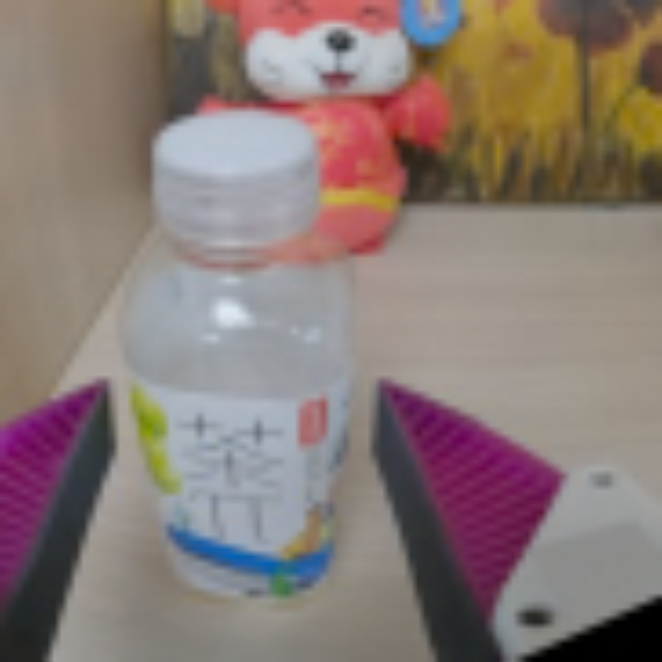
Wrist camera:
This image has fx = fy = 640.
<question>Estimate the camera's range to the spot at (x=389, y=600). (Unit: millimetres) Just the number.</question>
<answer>243</answer>
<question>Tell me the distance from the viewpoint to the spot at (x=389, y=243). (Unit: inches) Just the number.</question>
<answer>18.3</answer>
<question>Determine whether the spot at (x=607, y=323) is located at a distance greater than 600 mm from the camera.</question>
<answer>No</answer>
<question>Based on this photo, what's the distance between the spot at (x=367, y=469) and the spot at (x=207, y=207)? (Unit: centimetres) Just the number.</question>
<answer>19.2</answer>
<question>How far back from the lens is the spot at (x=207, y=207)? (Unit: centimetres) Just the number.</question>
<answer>14.0</answer>
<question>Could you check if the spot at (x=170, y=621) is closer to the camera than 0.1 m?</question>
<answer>No</answer>
